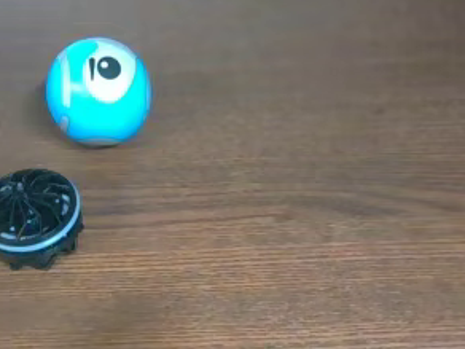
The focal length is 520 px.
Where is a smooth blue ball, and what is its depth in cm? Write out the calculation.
Position in the image: (96, 82)
Endpoints: (98, 39), (98, 145)
Size in the image = 145 - 39 = 106 px
Actual size ≈ 5.7 cm
Depth = focal length · actual size / size in the image = 520 · 5.7 / 106 = 28.0 cm
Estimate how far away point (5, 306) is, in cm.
25.3
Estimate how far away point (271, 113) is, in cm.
33.4
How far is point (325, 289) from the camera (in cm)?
25.5
